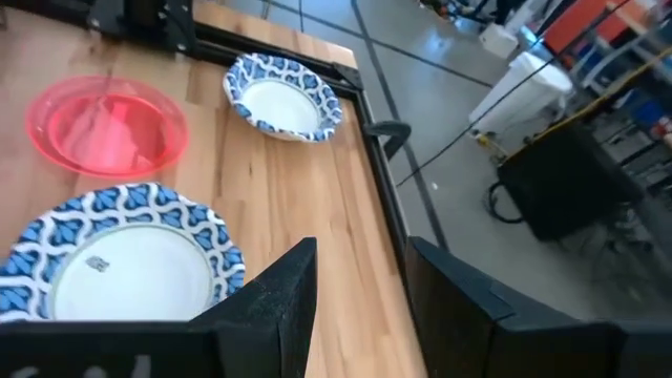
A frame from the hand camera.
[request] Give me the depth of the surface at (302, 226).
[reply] approx. 0.446 metres
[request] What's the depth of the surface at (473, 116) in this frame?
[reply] approx. 2.758 metres
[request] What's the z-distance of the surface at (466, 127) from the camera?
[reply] approx. 2.680 metres
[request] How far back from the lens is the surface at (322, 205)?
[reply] approx. 0.480 metres
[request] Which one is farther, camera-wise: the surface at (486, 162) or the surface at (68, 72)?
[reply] the surface at (486, 162)
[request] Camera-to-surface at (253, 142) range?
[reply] approx. 0.489 metres
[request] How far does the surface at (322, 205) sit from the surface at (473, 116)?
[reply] approx. 2.630 metres
